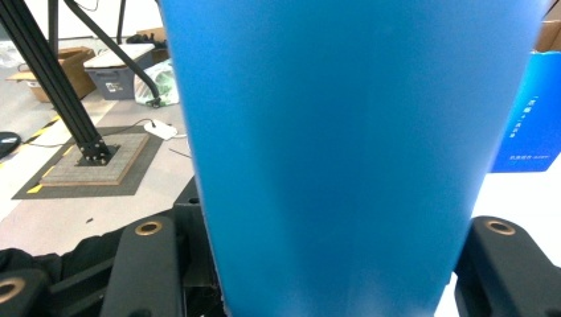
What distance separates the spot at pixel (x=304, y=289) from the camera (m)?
0.064 m

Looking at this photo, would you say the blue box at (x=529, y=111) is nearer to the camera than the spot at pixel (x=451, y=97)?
no

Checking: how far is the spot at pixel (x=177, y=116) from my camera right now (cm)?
197.5 cm

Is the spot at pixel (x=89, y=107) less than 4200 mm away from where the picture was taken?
yes

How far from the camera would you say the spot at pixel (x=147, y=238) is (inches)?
2.7 in

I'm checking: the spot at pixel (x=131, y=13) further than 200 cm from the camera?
yes

